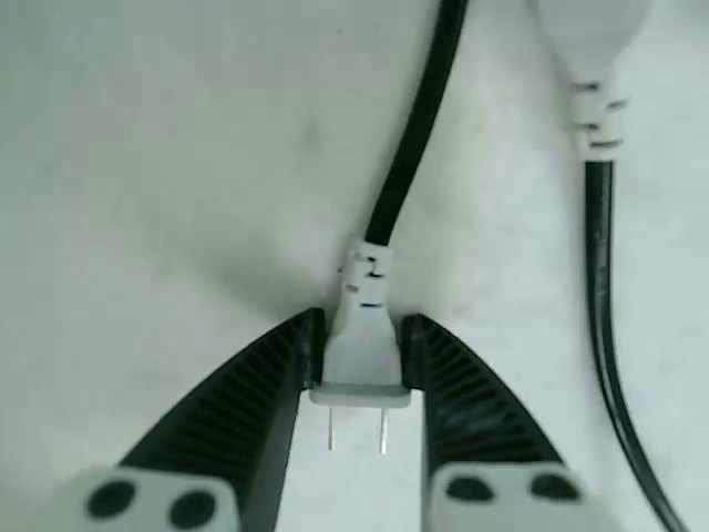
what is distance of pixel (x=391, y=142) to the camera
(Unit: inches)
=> about 4.2 inches
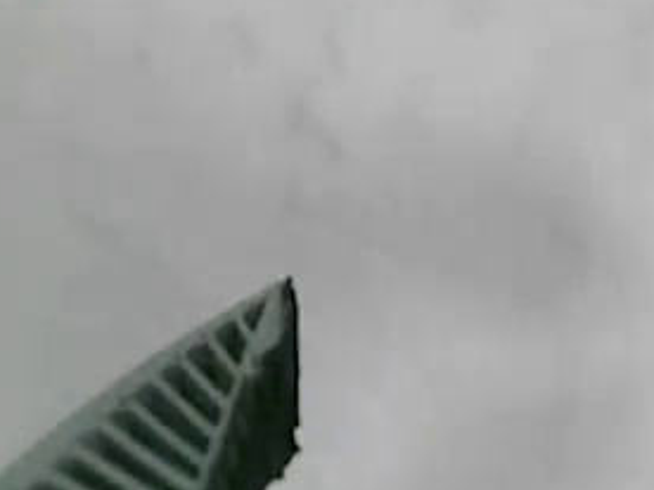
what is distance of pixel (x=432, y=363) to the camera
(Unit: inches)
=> about 6.2 inches
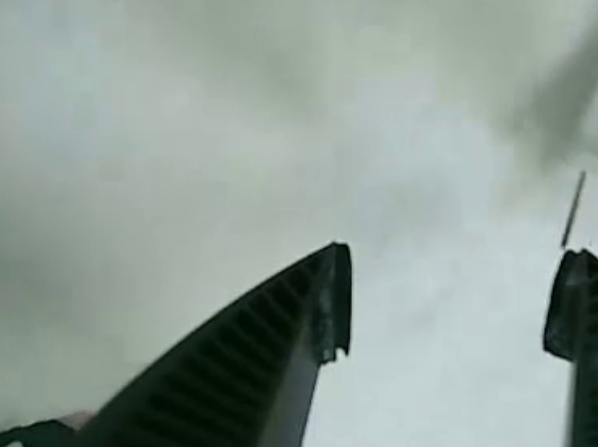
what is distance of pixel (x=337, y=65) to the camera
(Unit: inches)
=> about 5.2 inches
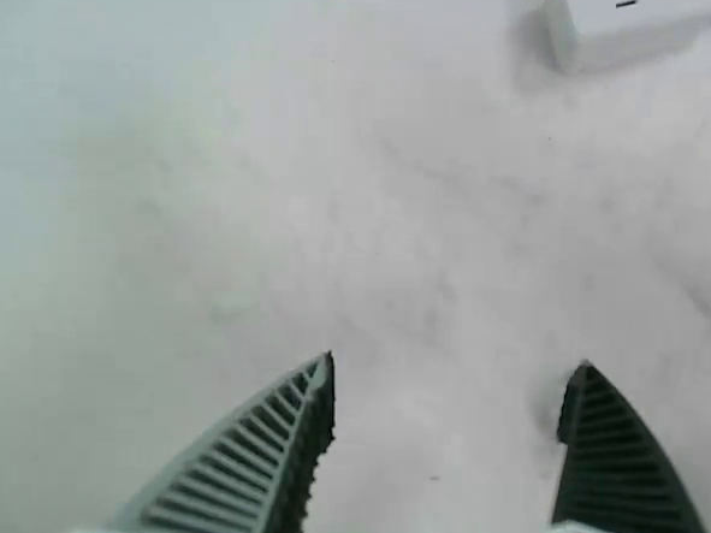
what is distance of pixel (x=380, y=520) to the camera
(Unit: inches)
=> about 6.8 inches
